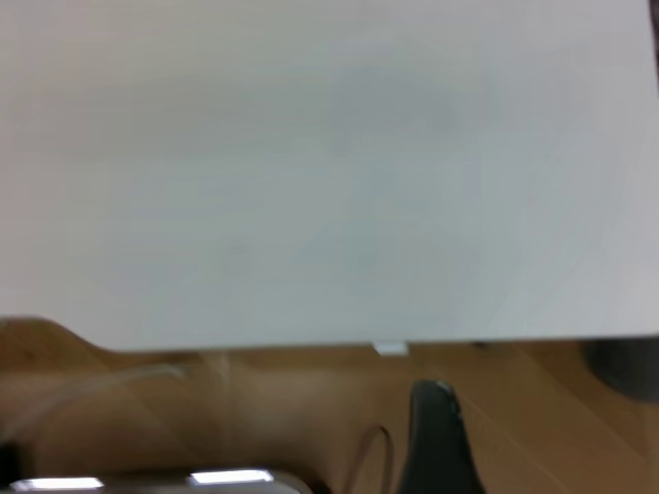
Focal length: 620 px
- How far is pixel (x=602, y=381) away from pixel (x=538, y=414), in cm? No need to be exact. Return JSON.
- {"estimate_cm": 5}
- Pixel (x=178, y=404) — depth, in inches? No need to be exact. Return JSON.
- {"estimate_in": 17}
